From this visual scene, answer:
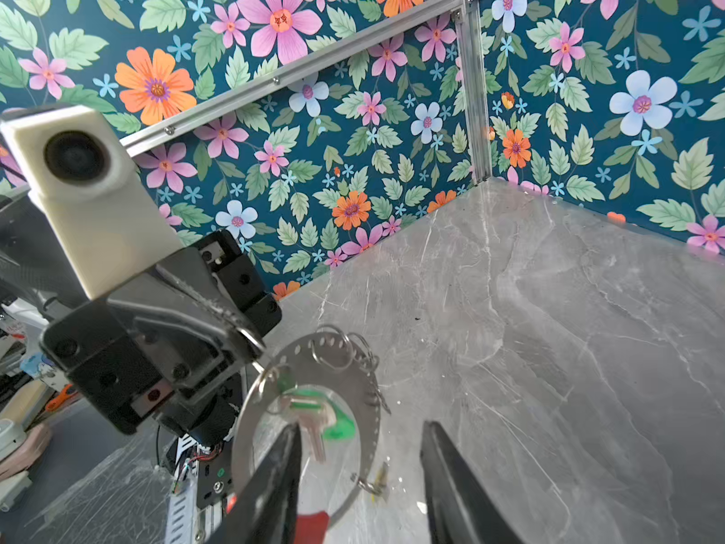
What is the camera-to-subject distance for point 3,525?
50.9cm

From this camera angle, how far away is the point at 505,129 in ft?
2.375

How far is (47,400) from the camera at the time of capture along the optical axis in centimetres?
70.9

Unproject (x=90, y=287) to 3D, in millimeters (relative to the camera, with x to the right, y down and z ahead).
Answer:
(-134, 7, 149)

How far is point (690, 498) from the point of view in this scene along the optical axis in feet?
0.930

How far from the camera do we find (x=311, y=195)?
2.365ft

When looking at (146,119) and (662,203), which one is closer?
(662,203)

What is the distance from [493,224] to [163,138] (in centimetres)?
66.2

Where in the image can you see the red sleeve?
(311, 527)

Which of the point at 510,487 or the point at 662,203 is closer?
the point at 510,487

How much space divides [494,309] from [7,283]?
53.6 cm

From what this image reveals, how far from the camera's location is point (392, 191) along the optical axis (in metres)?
0.796

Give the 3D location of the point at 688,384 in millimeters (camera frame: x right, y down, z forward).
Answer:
(362, 117, 345)

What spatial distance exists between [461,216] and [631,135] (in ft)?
1.040

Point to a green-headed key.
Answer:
(339, 423)

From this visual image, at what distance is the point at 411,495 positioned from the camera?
1.170 ft

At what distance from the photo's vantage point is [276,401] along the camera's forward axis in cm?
12.0

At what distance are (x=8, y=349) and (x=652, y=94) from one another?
5.506 ft
